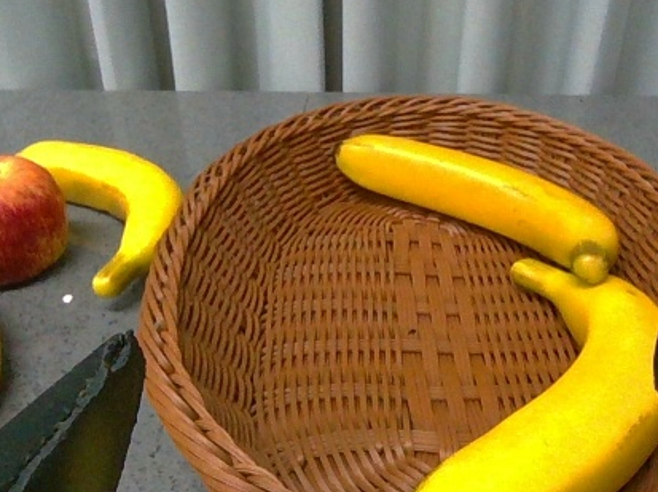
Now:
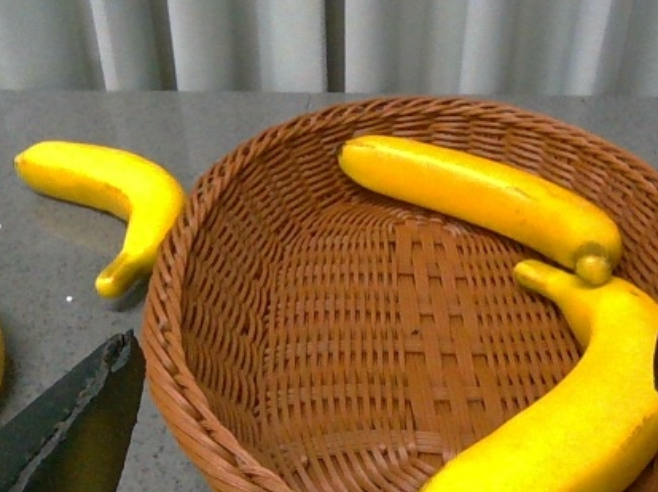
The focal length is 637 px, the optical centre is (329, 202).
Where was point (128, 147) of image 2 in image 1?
[125, 146]
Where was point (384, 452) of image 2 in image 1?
[381, 452]
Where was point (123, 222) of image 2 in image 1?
[120, 221]
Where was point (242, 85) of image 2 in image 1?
[240, 84]
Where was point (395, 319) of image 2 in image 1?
[392, 318]
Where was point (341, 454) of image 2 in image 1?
[338, 453]
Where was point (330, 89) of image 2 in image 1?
[328, 89]
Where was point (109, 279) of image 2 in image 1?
[106, 278]
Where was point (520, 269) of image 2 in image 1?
[517, 268]
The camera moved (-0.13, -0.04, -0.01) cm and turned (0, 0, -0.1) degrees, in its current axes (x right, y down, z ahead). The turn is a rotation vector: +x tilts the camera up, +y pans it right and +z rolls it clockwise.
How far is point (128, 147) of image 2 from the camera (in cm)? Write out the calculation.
In image 1: (125, 146)
Lens distortion: small
Corrected for the turn = (125, 146) rotated by (0, 0, 0.1) degrees = (125, 146)
Shift in x = 125 - 128 = -3 px, too small to triangulate
Estimated depth ≈ 53.3 cm
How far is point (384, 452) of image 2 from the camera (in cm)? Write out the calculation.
In image 1: (381, 452)
Lens distortion: small
Corrected for the turn = (381, 452) rotated by (0, 0, 0.1) degrees = (381, 452)
Shift in x = 381 - 384 = -3 px, too small to triangulate
Estimated depth ≈ 25.6 cm
